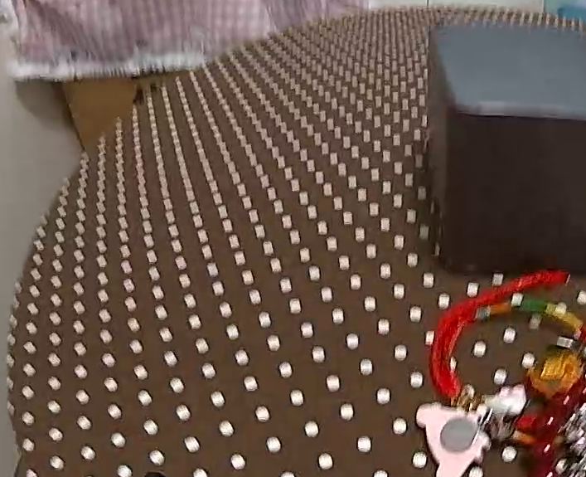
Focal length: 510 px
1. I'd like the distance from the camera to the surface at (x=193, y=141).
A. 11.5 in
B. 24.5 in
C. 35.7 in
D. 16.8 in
A
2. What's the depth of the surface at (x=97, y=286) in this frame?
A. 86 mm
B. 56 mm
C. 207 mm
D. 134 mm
C
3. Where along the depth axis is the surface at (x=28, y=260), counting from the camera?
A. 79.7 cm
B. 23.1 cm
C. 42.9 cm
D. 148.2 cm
B
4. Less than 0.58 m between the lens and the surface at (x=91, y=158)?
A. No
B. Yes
B
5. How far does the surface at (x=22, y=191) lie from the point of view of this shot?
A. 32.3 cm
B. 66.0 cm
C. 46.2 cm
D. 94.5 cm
D
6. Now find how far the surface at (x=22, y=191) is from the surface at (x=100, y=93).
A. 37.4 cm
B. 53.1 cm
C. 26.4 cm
C
